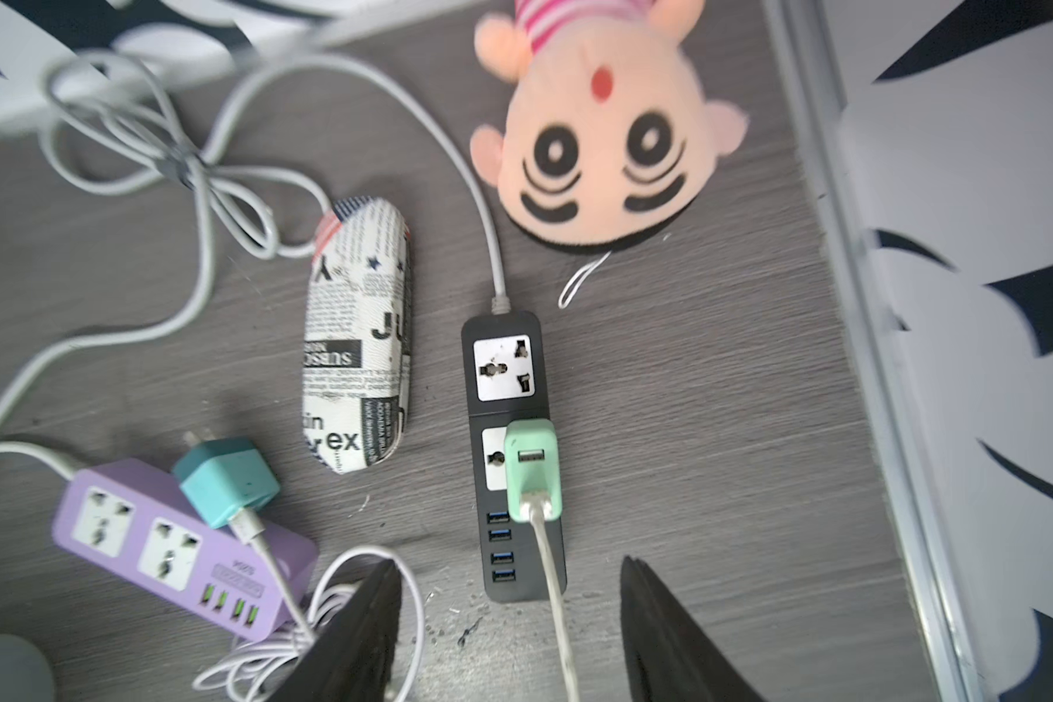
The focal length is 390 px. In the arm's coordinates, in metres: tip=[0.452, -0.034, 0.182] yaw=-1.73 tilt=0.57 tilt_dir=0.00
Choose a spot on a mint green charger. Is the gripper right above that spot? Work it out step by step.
Mint green charger: pixel (527, 479)
Spot straight below the gripper: (537, 494)
Offset right in the image: about -0.006 m
Offset up in the image: about 0.005 m
Image right, in the arm's axes = (cos(yaw), sin(yaw)) = (cos(-1.73), sin(-1.73)) = (-0.159, -0.987)
Image up, in the arm's axes = (-sin(yaw), cos(yaw)) = (0.987, -0.159)
Move = offset right * image right + offset up * image up = -0.006 * (-0.159, -0.987) + 0.005 * (0.987, -0.159) = (0.006, 0.005) m
Goal = tip + move = (0.452, -0.034) + (0.006, 0.005) = (0.458, -0.029) m
Length of the move = sqrt(0.006^2 + 0.005^2) = 0.008 m
Lined up (within 0.02 m)? 0.008 < 0.02, so yes
